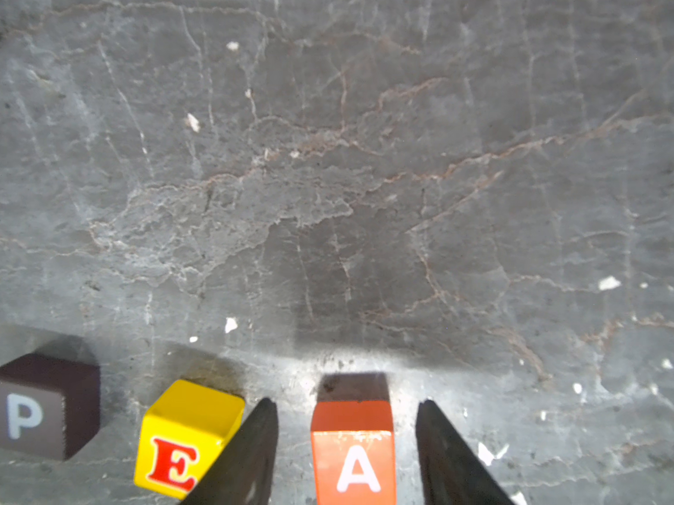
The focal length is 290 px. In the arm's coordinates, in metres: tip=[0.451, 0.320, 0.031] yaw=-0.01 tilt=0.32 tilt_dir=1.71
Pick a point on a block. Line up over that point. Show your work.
Block: pixel (352, 453)
Where the gripper would land: (354, 382)
Offset right in the image: about 0.000 m
Offset up in the image: about -0.014 m
Image right, in the arm's axes = (cos(yaw), sin(yaw)) = (cos(-0.01), sin(-0.01)) = (1.000, -0.010)
Image up, in the arm's axes = (-sin(yaw), cos(yaw)) = (0.010, 1.000)
Move = offset right * image right + offset up * image up = 0.000 * (1.000, -0.010) + (-0.014) * (0.010, 1.000) = (0.000, -0.014) m
Target = tip + move = (0.451, 0.320) + (0.000, -0.014) = (0.451, 0.306) m
Distance to move = sqrt(0.000^2 + (-0.014)^2) = 0.014 m
Lined up before moving (within 0.02 m)? 0.014 < 0.02, so yes
